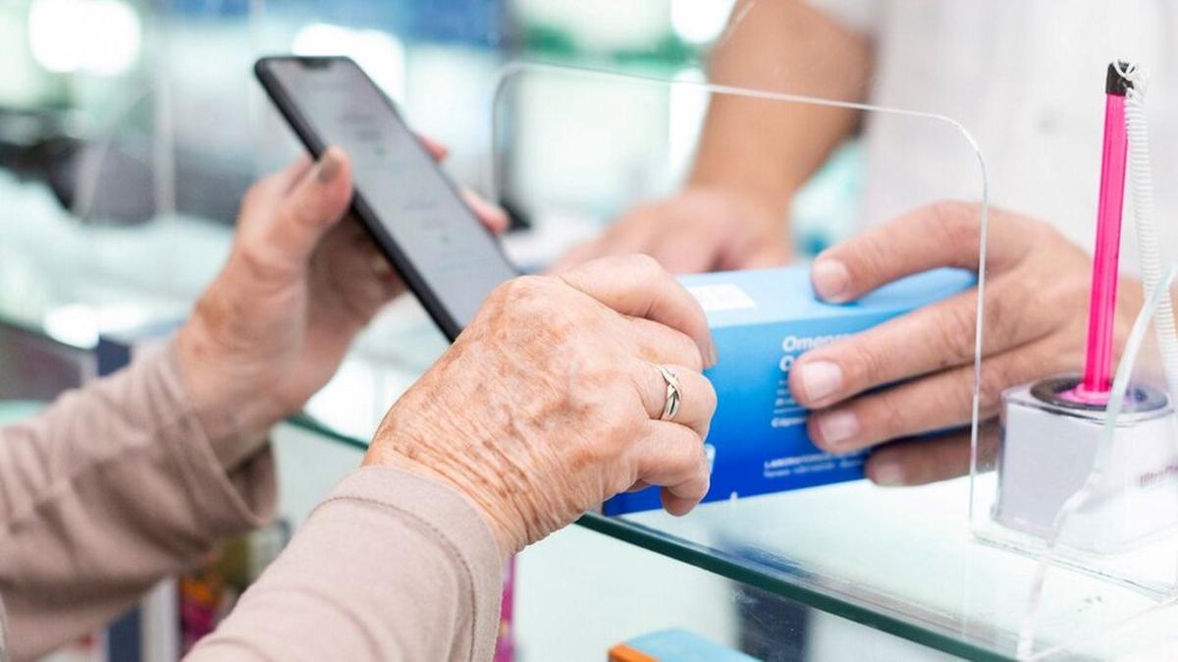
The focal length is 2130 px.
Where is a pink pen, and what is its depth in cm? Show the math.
Pixel: (1106, 248)
Edge pixels: (1095, 404), (1120, 65)
Apparent size = √((1120 − 1095)² + (404 − 65)²) = 340 px
Physical size ≈ 10.9 cm
Distance from the camera = focal length × physical size / apparent size = 2130 × 10.9 / 340 = 68.3 cm
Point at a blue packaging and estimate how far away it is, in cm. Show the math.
Pixel: (765, 365)
Edge pixels: (619, 514), (935, 270)
Apparent size = √((935 − 619)² + (514 − 270)²) = 399 px
Physical size ≈ 13.7 cm
Distance from the camera = focal length × physical size / apparent size = 2130 × 13.7 / 399 = 73.1 cm
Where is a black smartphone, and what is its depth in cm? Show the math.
Pixel: (393, 185)
Edge pixels: (291, 55), (482, 303)
Apparent size = √((482 − 291)² + (303 − 55)²) = 313 px
Physical size ≈ 12.9 cm
Distance from the camera = focal length × physical size / apparent size = 2130 × 12.9 / 313 = 87.8 cm
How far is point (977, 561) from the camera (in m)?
0.688
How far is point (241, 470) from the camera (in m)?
0.981
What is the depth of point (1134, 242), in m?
0.682
